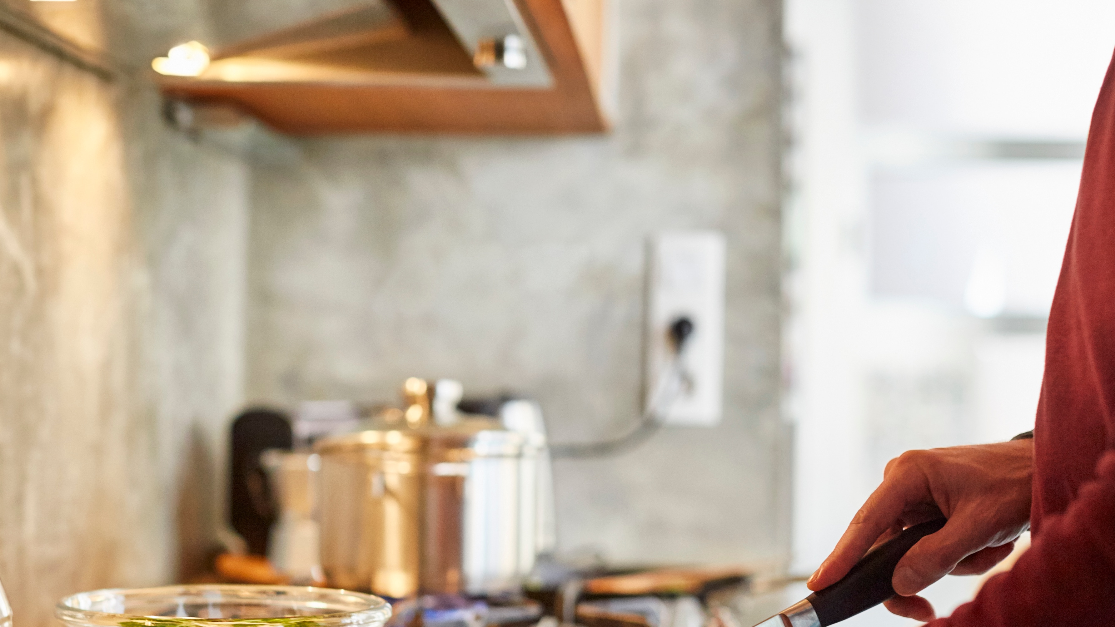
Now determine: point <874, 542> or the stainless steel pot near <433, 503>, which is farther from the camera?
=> The stainless steel pot near <433, 503>
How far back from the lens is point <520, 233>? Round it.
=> 2.7 m
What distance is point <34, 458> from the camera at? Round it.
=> 2.0 m
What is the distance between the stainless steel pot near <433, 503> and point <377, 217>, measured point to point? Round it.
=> 0.7 m
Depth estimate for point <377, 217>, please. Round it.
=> 2.7 m
